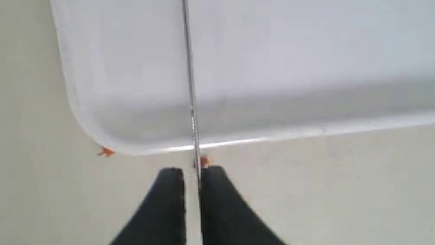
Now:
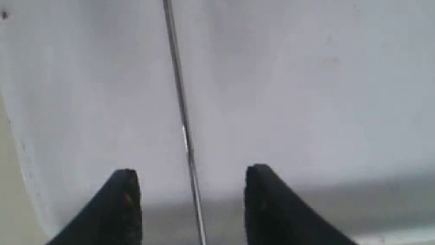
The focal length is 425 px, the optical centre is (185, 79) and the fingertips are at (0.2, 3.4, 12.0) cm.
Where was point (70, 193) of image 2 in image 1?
[100, 94]
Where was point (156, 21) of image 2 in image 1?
out of view
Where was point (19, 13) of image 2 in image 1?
out of view
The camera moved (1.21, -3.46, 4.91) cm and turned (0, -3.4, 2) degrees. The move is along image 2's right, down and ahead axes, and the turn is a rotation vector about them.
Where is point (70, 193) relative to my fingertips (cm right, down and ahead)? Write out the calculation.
Same point in image 1: (100, 94)
Lens distortion: small
With the camera's turn undone = (100, 94) rotated by (0, 3.4, -2) degrees = (127, 96)
Shift in y = 96 − 193 = -97 px
Pixels from centre = 96 − 79 = 17 px
Depth = (focal length × move down − pixels from centre × move ahead) / shift = (425 × (-3.46) − 17 × 4.91) / (-97) = (-1470.5 − 83.47) / (-97) = -1553.97 / (-97) = 16.0 cm
Right of the camera = (x − centre x) × depth / focal length = (70 − 185) × 16.0 / 425 = -4.3 cm
Down from the camera = (y − centre y) × depth / focal length = (193 − 79) × 16.0 / 425 = 4.3 cm
From the fingertips = (right, down, depth) − fingertips = (-4.3, 4.3, 16.0) − (0.2, 3.4, 12.0) = (-4.5, 0.9, 4.0) cm
Is that point where the fingertips would close? no
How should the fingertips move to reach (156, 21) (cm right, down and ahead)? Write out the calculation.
Same point in image 1: out of view, so can't triangulate
Depth ≈ 13.4 cm
Right of the camera = (x − centre x) × depth / focal length = (156 − 185) × 13.4 / 425 = -0.9 cm
Down from the camera = (y − centre y) × depth / focal length = (21 − 79) × 13.4 / 425 = -1.8 cm
From the fingertips = (right, down, depth) − fingertips = (-0.9, -1.8, 13.4) − (0.2, 3.4, 12.0) = (-1.1, -5.2, 1.4) cm
Is that point where the fingertips would close? no
